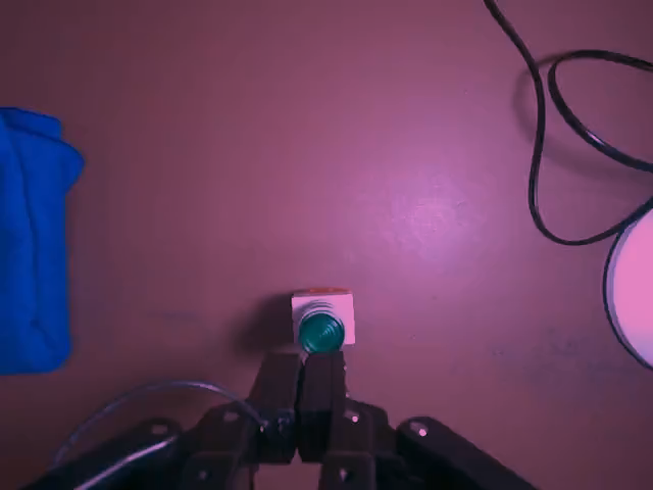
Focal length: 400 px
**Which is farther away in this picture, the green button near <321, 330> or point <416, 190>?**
point <416, 190>

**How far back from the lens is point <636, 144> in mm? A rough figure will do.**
276 mm

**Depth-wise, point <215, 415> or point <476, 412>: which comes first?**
point <215, 415>

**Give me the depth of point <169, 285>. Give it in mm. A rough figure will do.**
281 mm

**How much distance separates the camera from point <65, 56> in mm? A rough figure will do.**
271 mm

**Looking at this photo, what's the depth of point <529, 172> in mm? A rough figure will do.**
277 mm

